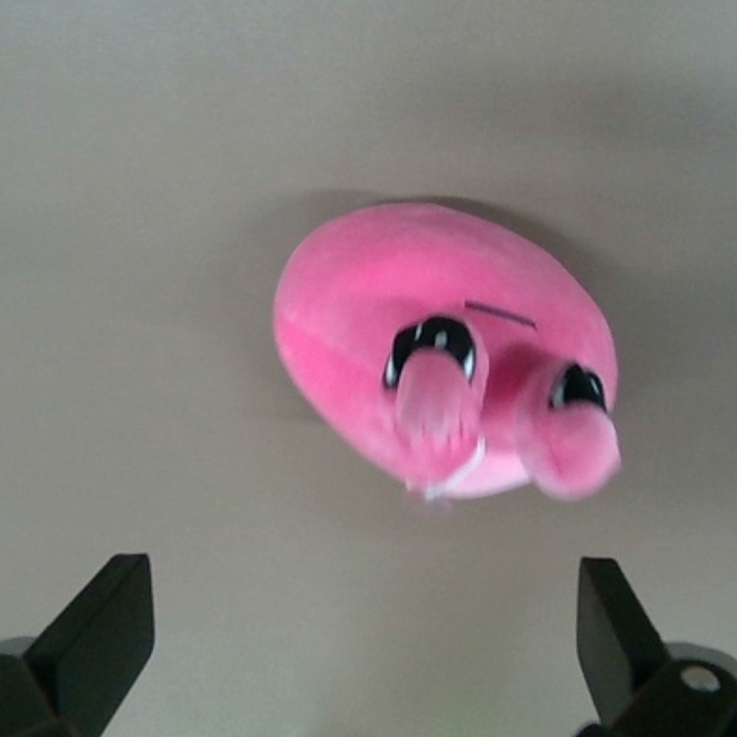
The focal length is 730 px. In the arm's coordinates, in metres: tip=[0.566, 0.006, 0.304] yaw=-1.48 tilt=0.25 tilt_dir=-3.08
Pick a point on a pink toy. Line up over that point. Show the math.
Pink toy: pixel (435, 336)
Going straight down, the gripper lands at: (388, 349)
Offset right in the image: about 0.020 m
Offset up in the image: about 0.008 m
Image right, in the arm's axes = (cos(yaw), sin(yaw)) = (cos(-1.48), sin(-1.48)) = (0.091, -0.996)
Image up, in the arm's axes = (-sin(yaw), cos(yaw)) = (0.996, 0.091)
Move = offset right * image right + offset up * image up = 0.020 * (0.091, -0.996) + 0.008 * (0.996, 0.091) = (0.010, -0.019) m
New position = tip + move = (0.566, 0.006) + (0.010, -0.019) = (0.576, -0.013) m
Length of the move = sqrt(0.010^2 + (-0.019)^2) = 0.021 m
Lined up already (within 0.02 m)? 0.021 >= 0.02, so no
